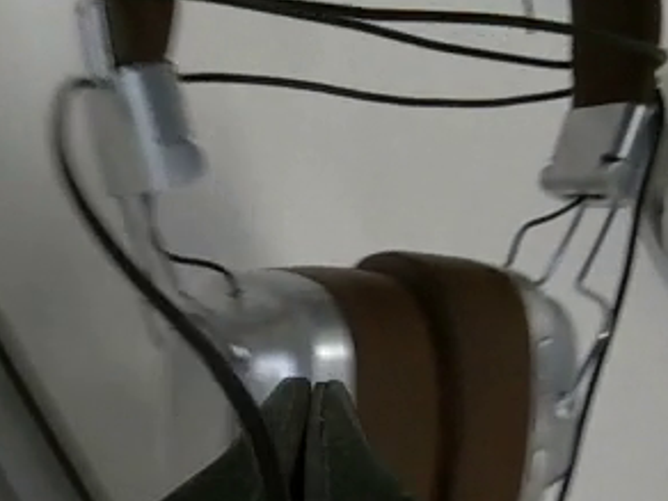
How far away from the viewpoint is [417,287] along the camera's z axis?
0.702ft

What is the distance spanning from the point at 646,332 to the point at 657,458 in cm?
8.4

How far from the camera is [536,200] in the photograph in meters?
0.546

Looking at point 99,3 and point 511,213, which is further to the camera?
point 511,213

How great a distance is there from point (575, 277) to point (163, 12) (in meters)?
0.412

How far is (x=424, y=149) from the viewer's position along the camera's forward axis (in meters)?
0.490

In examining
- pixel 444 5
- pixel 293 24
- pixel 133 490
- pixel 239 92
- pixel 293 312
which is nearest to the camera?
pixel 293 312

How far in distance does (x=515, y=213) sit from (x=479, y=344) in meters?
0.332

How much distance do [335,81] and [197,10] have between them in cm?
8.1

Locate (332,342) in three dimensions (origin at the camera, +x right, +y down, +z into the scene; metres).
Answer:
(0.000, 0.020, 0.194)

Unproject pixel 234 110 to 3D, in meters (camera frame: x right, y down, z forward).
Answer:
(-0.045, -0.063, 0.413)

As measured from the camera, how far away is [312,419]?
122 mm

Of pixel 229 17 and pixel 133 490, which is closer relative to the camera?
pixel 133 490

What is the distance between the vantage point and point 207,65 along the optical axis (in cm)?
40.8

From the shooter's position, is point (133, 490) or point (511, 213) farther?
point (511, 213)

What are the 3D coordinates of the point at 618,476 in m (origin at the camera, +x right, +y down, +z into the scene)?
(0.180, 0.143, 0.559)

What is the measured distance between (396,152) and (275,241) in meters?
0.097

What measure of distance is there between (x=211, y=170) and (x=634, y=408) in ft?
1.113

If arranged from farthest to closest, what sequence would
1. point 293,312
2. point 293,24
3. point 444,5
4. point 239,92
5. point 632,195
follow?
1. point 444,5
2. point 293,24
3. point 239,92
4. point 632,195
5. point 293,312

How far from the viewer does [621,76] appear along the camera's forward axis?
246 mm

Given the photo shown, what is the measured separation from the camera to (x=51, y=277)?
0.347 metres

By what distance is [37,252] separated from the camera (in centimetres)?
34.5

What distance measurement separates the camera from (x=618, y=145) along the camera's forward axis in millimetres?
243
